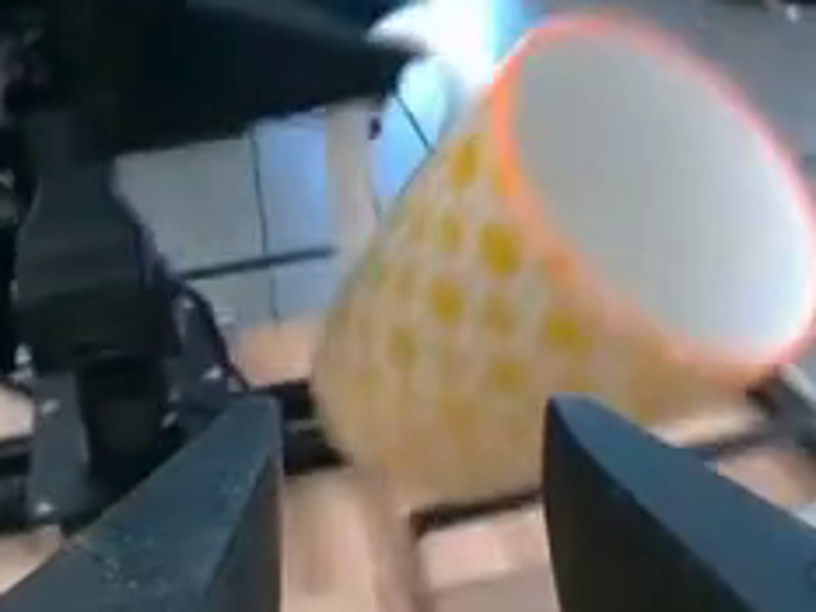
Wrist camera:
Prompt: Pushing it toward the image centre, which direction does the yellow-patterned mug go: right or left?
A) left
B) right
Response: A

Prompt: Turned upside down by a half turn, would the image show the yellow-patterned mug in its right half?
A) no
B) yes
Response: A

